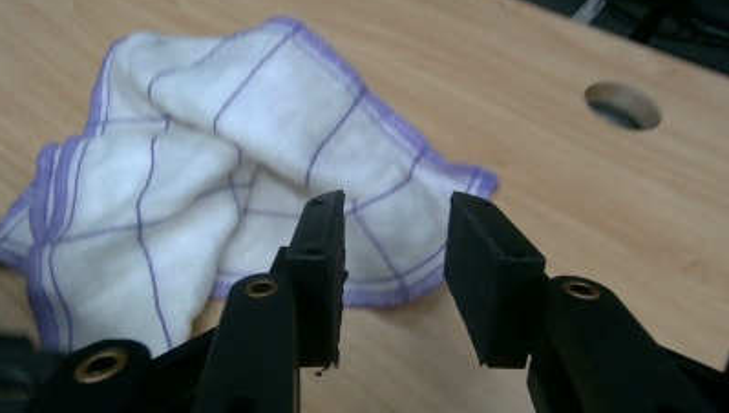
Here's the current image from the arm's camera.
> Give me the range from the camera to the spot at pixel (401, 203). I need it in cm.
Roughly 17.5 cm
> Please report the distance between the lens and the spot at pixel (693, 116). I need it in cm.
Roughly 26.9 cm
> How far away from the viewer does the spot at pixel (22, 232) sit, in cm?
Roughly 17.9 cm
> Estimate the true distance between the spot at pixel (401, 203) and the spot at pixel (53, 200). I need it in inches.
Roughly 6.3 in
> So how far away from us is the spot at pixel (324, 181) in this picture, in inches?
Roughly 6.8 in
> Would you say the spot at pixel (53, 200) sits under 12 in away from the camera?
Yes
